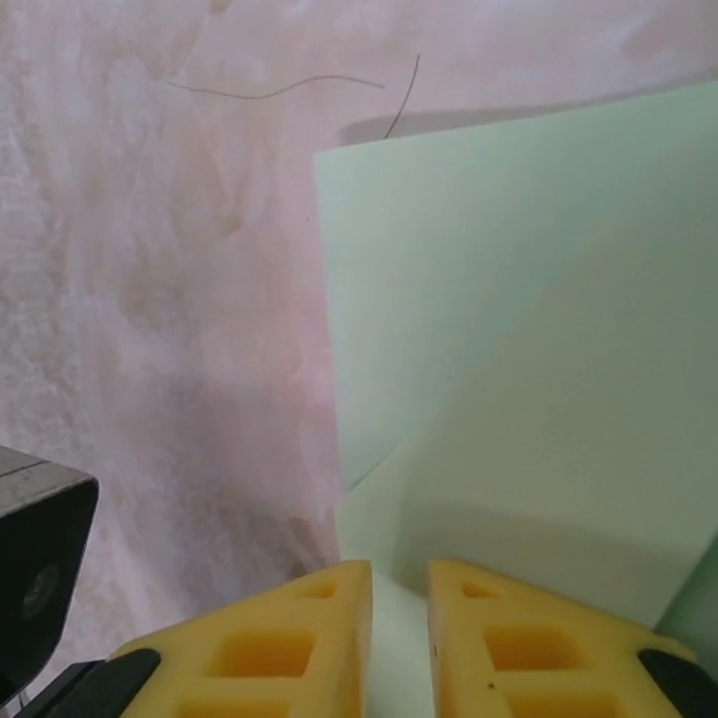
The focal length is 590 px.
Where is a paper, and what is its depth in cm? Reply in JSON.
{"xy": [585, 464], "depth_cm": 7.2}
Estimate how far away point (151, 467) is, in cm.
19.0
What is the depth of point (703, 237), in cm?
6.1
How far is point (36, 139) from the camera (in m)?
0.229
